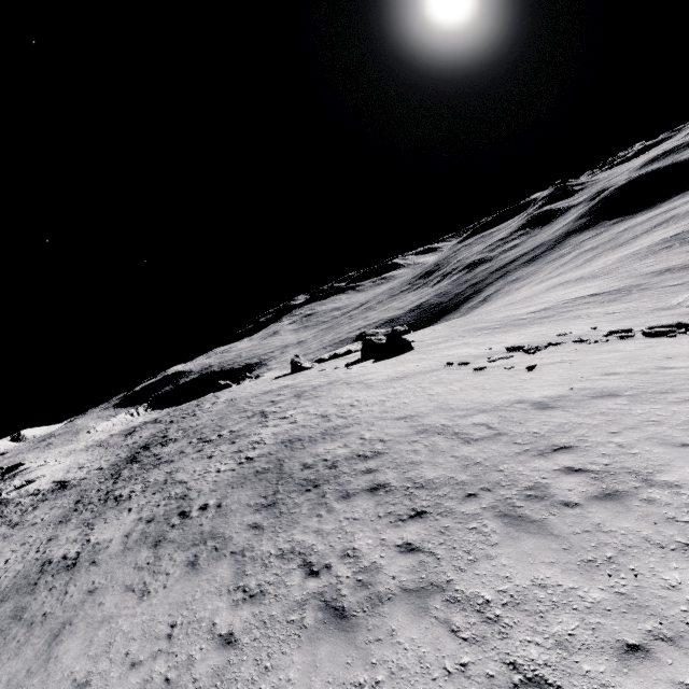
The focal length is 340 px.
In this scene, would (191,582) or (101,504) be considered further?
(101,504)

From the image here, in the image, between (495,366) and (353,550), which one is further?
(495,366)

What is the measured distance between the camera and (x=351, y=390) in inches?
918

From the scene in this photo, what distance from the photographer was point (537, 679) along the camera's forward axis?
4.36 meters

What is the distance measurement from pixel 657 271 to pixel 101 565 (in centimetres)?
5869

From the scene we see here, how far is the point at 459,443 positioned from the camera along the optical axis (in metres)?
11.2

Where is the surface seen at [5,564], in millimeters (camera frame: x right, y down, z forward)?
(-18505, 12032, 18828)

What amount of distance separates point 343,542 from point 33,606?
12.6 m

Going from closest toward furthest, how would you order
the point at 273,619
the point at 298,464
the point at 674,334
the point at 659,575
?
the point at 659,575
the point at 273,619
the point at 298,464
the point at 674,334

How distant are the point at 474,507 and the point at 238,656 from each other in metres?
5.61

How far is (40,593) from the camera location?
1320 centimetres

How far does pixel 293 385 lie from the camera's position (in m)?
33.5

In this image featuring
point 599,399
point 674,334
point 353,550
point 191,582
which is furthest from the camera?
point 674,334

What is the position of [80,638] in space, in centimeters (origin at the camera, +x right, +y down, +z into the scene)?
(-708, 789, 923)

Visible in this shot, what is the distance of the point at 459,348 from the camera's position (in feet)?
104

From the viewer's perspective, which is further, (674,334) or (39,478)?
(39,478)

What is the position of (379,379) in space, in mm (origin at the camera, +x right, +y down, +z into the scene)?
(2506, 2506, 24672)

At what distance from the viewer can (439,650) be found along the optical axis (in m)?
5.20

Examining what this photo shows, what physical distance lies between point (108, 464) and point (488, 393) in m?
37.4

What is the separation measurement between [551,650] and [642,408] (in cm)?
786

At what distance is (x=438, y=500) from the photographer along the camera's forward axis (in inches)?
340

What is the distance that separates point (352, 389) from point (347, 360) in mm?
23176

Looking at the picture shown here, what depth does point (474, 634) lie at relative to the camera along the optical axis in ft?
17.1
